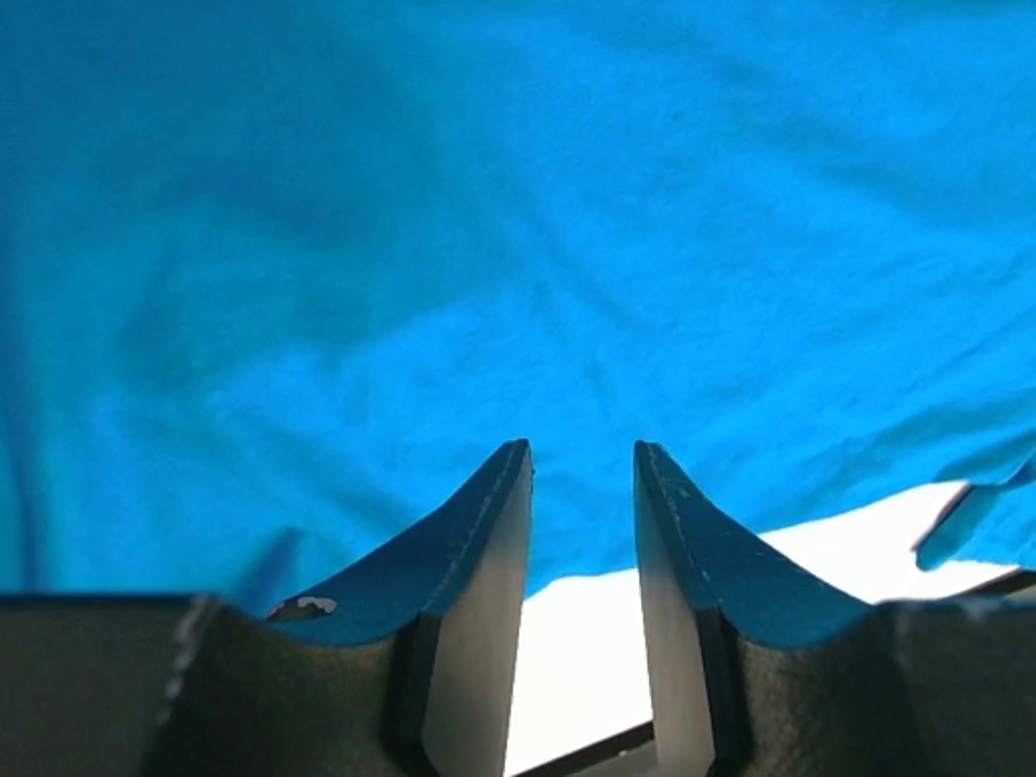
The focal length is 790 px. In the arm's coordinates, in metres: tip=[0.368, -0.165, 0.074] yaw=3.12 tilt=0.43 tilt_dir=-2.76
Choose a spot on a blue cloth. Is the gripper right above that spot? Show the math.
Blue cloth: pixel (812, 185)
Going straight down, the gripper lands at: (485, 293)
Offset right in the image ≈ 0.090 m
Offset up in the image ≈ 0.012 m
Image right, in the arm's axes = (cos(yaw), sin(yaw)) = (cos(3.12), sin(3.12)) = (-1.000, 0.022)
Image up, in the arm's axes = (-sin(yaw), cos(yaw)) = (-0.022, -1.000)
Move = offset right * image right + offset up * image up = 0.090 * (-1.000, 0.022) + 0.012 * (-0.022, -1.000) = (-0.090, -0.010) m
Goal = tip + move = (0.368, -0.165) + (-0.090, -0.010) = (0.278, -0.175) m
Distance to move = sqrt((-0.090)^2 + (-0.010)^2) = 0.091 m
Lined up (within 0.02 m)? 0.091 >= 0.02, so no
